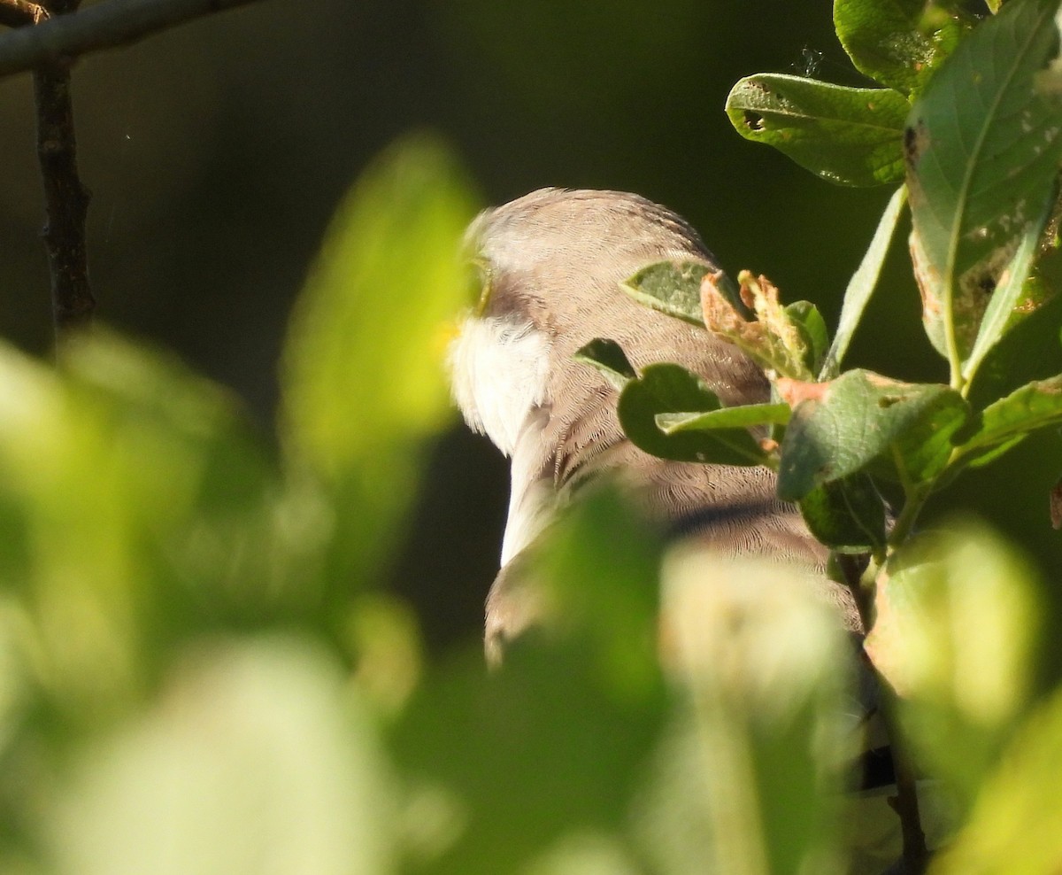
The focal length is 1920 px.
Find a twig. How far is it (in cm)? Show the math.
Position in the image: (63, 200)
Endpoints: (50, 64), (71, 329)
Size in the image = sqrt((71 - 50)**2 + (329 - 64)**2) = 266 px
Actual size ~ 3.8 cm
Depth = focal length * actual size / size in the image = 1920 * 3.8 / 266 = 27.4 cm
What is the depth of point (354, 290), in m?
0.148
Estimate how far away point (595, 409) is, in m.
0.361
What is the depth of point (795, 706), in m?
0.145
